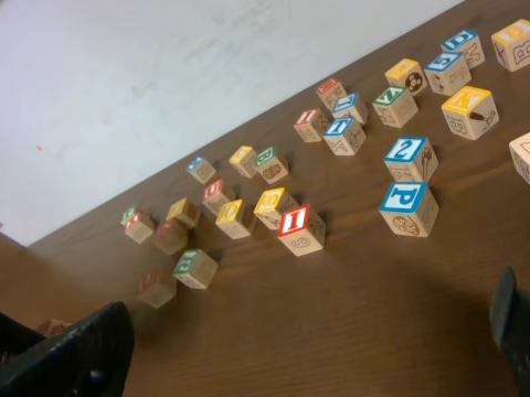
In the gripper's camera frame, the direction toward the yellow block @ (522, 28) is up.
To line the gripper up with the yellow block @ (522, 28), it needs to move 0.196 m right.
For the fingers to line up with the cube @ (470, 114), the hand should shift 0.133 m right.
